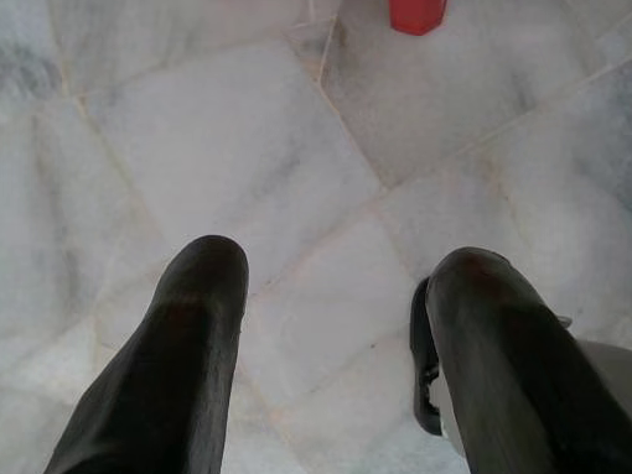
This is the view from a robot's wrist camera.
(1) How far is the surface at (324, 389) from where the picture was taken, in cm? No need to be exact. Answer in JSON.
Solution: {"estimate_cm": 65}
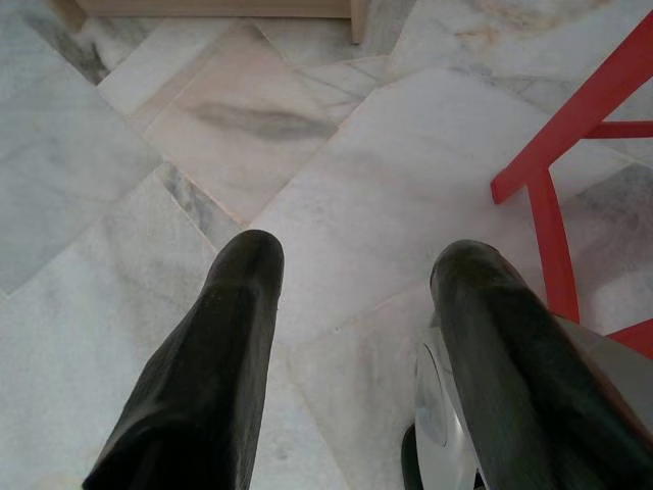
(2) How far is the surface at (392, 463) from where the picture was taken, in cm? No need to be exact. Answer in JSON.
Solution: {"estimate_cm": 50}
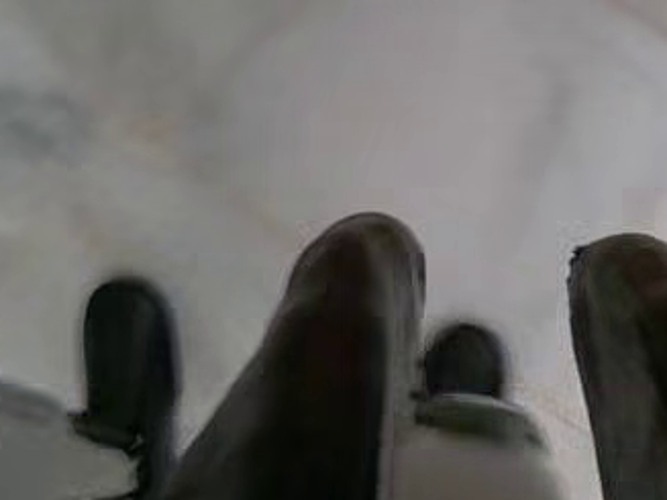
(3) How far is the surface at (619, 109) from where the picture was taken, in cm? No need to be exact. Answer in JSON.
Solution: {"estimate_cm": 61}
